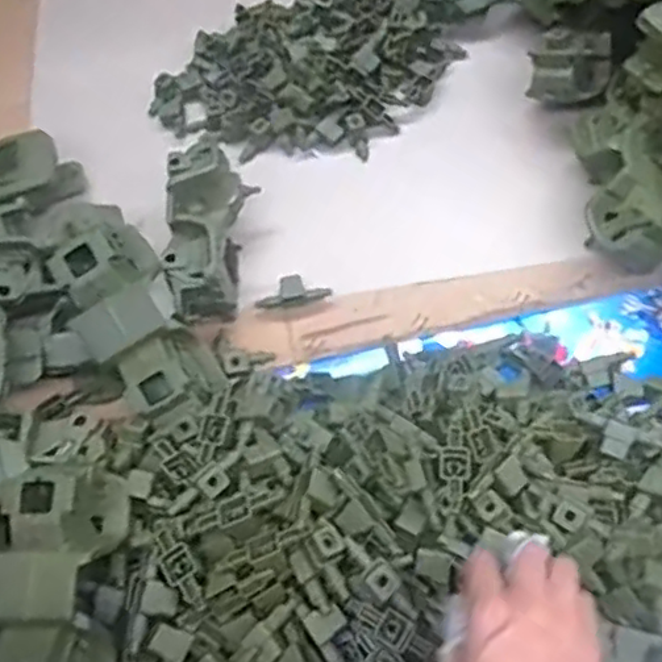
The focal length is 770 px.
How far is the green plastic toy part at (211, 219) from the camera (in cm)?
70.3
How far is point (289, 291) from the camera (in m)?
0.695
